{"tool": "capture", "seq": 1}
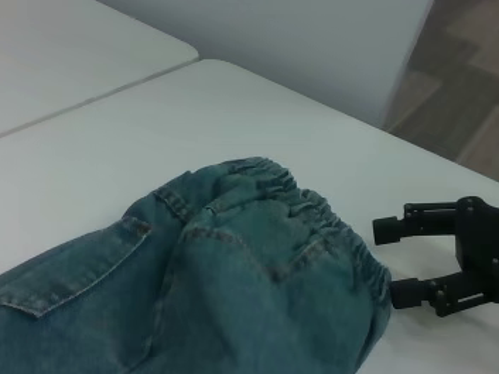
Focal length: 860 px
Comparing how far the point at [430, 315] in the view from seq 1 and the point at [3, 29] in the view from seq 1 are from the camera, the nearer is the point at [430, 315] in the view from seq 1.
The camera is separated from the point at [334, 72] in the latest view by 36.3 inches.
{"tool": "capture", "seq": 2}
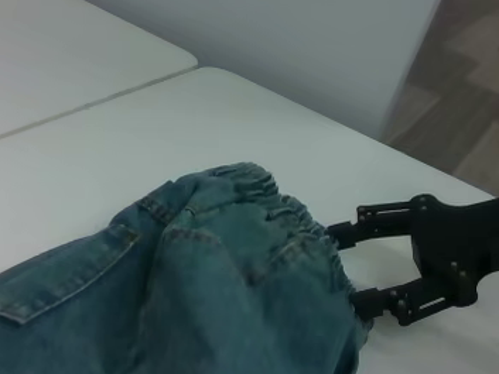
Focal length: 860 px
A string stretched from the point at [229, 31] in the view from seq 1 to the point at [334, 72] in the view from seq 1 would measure 5.0 inches.
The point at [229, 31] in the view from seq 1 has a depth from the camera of 37.6 inches.
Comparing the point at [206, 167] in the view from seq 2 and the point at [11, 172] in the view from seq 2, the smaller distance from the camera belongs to the point at [11, 172] in the view from seq 2.
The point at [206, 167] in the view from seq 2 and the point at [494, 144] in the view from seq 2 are 90.0 inches apart.
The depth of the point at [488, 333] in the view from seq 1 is 23.1 inches.
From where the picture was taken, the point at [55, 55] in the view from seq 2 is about 31.7 inches away.
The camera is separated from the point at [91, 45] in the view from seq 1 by 33.1 inches.
